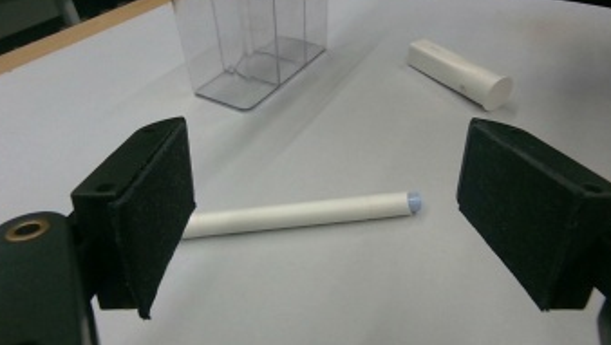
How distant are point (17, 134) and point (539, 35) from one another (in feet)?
1.520

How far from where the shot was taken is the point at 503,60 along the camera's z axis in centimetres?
34.2

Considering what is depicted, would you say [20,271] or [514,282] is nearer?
[20,271]

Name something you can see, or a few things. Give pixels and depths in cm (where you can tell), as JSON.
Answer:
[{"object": "thicker white cylinder", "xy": [460, 71], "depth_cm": 29.4}, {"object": "clear compartmented holder", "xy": [250, 26]}, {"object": "thin white tube", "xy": [299, 214], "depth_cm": 20.9}]

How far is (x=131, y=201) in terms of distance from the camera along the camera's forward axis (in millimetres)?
76

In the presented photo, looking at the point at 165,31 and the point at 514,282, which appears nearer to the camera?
the point at 514,282

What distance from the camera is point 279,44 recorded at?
299 mm

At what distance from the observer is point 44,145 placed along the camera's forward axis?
27.7 cm

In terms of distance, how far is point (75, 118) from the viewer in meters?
0.302

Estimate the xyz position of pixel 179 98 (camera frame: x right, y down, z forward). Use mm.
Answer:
(-103, -61, 318)

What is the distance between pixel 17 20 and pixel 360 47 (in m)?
1.738

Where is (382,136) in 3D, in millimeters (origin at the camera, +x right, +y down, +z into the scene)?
(53, -25, 270)

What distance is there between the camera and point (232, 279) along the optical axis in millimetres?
192

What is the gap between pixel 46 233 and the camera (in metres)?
0.071

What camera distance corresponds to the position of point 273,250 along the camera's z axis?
20.4cm

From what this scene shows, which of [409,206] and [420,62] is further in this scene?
[420,62]

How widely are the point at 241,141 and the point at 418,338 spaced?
16.6cm

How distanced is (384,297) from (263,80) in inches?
7.29
